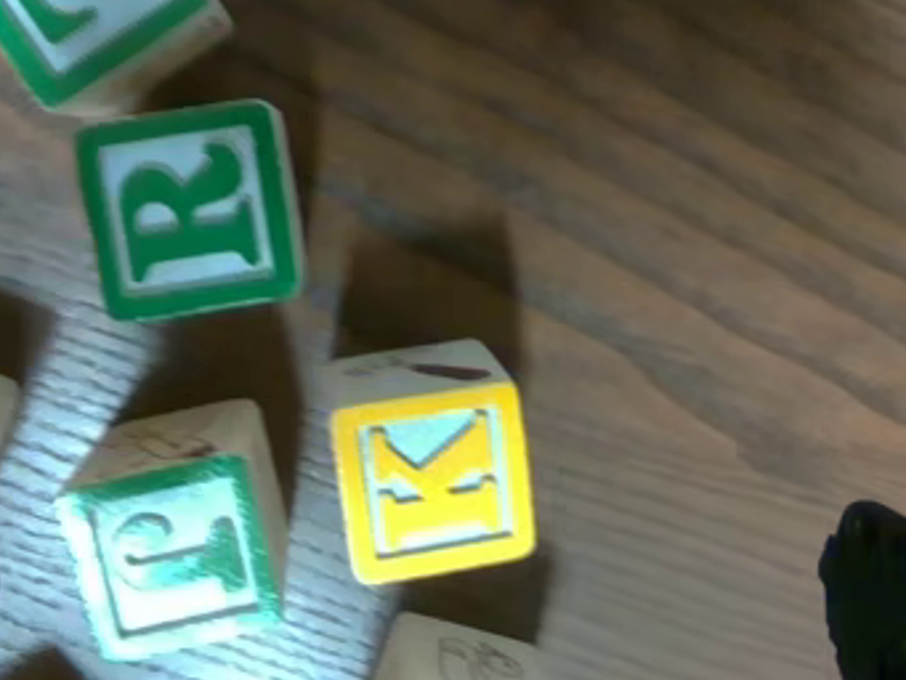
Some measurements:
<question>Which side of the photo is the green block at pixel (187, 173) on, left or right?
(A) right
(B) left</question>
<answer>B</answer>
<question>If you cut the photo vertically between the small cube at pixel (429, 431) and the green block at pixel (187, 173), would the green block at pixel (187, 173) be on the right-hand piece?
(A) no
(B) yes</question>
<answer>A</answer>
